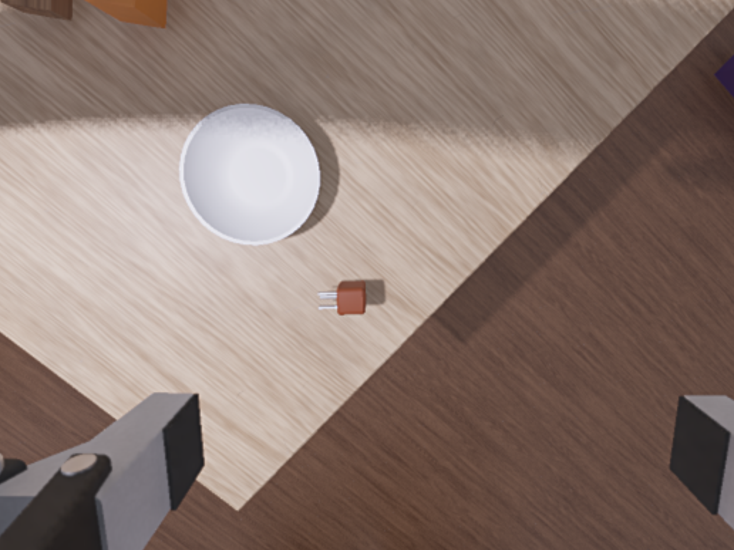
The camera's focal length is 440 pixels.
Input: How much distance separates the camera from the bowl located at (249,174)?
a: 38.7 cm
b: 15.3 cm
c: 24.3 cm
Output: a
Input: Estimate depth: the point at (612,505).
a: 97.9 cm
b: 63.8 cm
c: 230.6 cm
d: 150.3 cm
Output: d
Input: Along the viewing direction, how far away is the charger located at (347,297)?
a: 37.9 cm
b: 17.5 cm
c: 8.1 cm
Output: a
